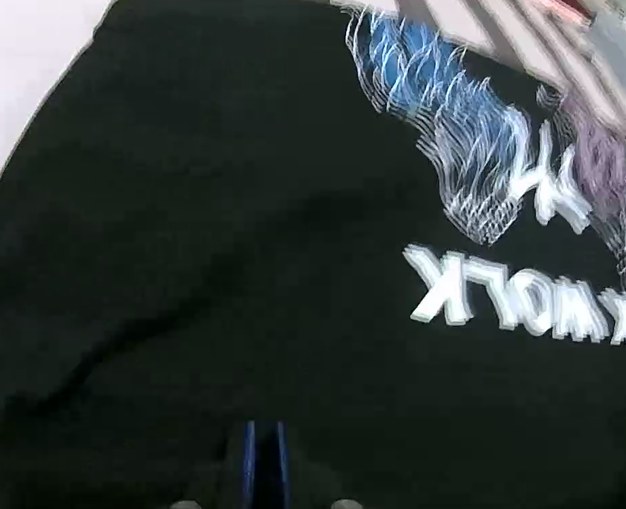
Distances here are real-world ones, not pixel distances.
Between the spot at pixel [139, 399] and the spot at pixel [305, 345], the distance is 6.0 centimetres.
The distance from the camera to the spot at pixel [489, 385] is 16.6 centimetres.
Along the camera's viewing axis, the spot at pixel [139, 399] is 12.3 centimetres out.
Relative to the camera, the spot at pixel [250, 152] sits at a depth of 17.3 centimetres.
